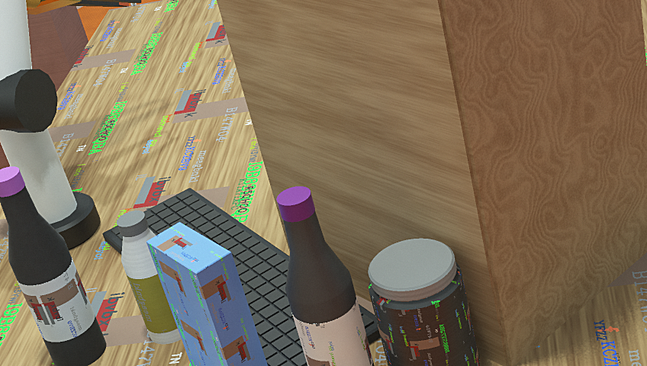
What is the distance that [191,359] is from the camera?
45.06 inches

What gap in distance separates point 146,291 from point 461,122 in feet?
1.388

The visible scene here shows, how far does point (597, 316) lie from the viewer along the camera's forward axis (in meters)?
1.128

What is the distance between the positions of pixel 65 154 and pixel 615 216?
877mm

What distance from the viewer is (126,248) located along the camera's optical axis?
119.9 cm

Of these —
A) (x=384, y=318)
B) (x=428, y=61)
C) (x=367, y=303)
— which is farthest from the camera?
(x=367, y=303)

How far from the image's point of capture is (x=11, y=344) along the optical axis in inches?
51.78

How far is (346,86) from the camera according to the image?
1063mm

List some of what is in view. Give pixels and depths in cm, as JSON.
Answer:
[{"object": "jar", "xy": [422, 306], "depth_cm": 101.6}]

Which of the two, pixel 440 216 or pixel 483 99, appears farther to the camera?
pixel 440 216

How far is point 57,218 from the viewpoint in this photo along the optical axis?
4.797 ft

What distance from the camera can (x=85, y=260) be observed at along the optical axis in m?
1.437

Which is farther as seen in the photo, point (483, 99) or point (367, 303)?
point (367, 303)

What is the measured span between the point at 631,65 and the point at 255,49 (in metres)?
0.363

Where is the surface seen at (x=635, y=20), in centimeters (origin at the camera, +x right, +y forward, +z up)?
(29.0, 107.9, 15.1)

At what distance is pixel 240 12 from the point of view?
1.139 metres

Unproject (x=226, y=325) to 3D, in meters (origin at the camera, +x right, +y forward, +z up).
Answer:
(-0.087, 1.053, -0.129)

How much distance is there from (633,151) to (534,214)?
14.9 cm
